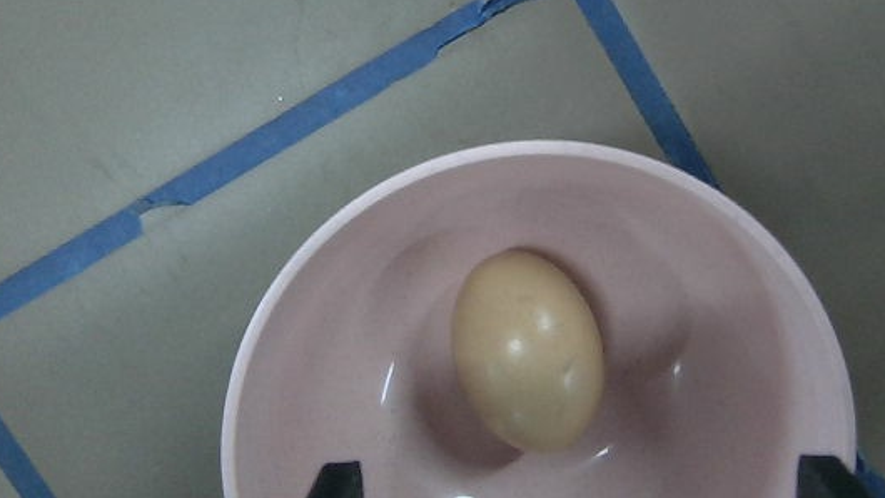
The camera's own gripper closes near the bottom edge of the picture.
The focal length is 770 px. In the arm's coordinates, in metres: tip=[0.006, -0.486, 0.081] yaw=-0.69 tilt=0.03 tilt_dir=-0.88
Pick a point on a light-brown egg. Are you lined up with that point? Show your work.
Light-brown egg: at (528, 348)
Spot straight below the gripper: (555, 398)
Error right in the image ~ -0.006 m
Error up in the image ~ 0.014 m
Image right, in the arm's axes = (cos(yaw), sin(yaw)) = (cos(-0.69), sin(-0.69)) = (0.771, -0.637)
Image up, in the arm's axes = (-sin(yaw), cos(yaw)) = (0.637, 0.771)
Move = error right * image right + error up * image up = -0.006 * (0.771, -0.637) + 0.014 * (0.637, 0.771) = (0.004, 0.015) m
Goal = tip + move = (0.006, -0.486) + (0.004, 0.015) = (0.010, -0.471) m
Distance to move = sqrt(0.004**2 + 0.015**2) = 0.016 m
Lined up (within 0.02 m)? 0.016 < 0.02, so yes
